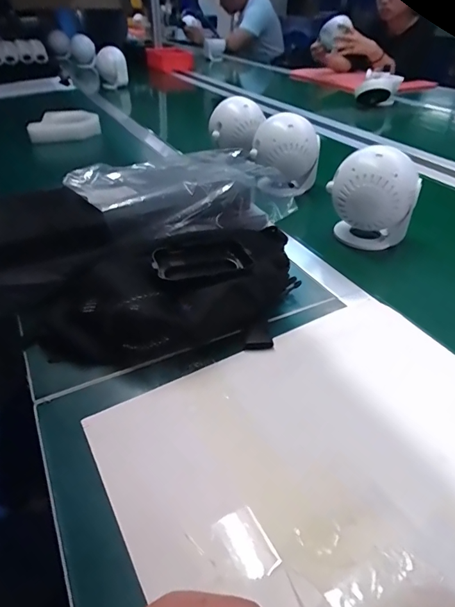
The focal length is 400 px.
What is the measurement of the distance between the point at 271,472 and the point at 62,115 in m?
1.001

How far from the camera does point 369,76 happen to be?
1.283m

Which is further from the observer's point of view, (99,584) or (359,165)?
(359,165)

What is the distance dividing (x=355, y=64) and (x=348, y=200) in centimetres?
154.0

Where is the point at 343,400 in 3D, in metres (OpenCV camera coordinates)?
(0.106, 0.089, 0.367)

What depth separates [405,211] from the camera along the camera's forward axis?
0.559m

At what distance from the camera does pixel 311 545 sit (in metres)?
0.271

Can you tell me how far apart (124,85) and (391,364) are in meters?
1.458

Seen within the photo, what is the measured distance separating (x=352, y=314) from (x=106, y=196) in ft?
1.098

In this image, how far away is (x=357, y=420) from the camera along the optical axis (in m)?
0.352

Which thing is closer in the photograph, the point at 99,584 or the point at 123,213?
the point at 99,584

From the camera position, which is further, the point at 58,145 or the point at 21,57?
the point at 21,57

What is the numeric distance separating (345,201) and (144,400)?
369 mm

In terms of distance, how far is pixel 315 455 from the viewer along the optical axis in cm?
32.8

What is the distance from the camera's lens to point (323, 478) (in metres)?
0.309

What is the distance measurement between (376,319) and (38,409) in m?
0.355

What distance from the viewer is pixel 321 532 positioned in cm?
27.8

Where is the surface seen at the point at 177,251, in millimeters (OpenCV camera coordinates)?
(-59, -62, 474)

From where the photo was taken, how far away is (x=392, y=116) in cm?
132.9

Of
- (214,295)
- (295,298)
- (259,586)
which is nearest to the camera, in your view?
(259,586)

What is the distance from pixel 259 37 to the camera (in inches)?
88.83

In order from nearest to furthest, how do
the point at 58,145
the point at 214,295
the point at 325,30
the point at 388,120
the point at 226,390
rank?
the point at 226,390, the point at 214,295, the point at 58,145, the point at 388,120, the point at 325,30

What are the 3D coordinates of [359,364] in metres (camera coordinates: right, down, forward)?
(0.130, 0.061, 0.398)
